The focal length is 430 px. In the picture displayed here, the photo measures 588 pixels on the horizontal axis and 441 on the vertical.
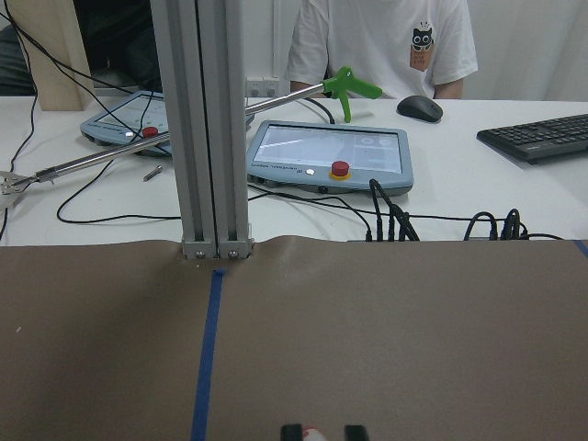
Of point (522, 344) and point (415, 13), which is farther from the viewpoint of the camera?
point (415, 13)

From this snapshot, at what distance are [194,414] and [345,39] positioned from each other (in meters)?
1.12

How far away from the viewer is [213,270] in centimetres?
41.9

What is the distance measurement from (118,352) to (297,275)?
17.2cm

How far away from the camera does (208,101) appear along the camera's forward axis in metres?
0.33

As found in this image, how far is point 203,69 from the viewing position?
31.9cm

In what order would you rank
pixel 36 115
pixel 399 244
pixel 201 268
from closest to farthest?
pixel 201 268
pixel 399 244
pixel 36 115

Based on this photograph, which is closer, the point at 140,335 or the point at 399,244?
the point at 140,335

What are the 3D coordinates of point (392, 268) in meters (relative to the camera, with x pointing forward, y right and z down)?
(0.435, 0.101, 0.047)

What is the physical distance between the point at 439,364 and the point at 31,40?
3.187 ft

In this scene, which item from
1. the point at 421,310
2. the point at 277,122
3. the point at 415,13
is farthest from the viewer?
the point at 415,13

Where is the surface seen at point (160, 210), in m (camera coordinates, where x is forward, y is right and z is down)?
(0.676, -0.212, -0.018)

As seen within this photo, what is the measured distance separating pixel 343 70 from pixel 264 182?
34.6 cm

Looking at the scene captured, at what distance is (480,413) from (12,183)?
0.72 meters

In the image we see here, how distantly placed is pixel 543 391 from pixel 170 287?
0.33 metres

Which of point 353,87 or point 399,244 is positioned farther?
point 353,87

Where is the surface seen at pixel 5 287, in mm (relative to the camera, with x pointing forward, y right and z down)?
(395, -269, 60)

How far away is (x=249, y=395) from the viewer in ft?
1.05

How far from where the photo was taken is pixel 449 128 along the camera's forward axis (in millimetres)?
958

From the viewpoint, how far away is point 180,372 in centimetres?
33.2

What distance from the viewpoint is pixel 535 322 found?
1.268ft

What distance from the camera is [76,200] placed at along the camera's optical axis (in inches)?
27.13

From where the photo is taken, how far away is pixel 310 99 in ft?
3.41
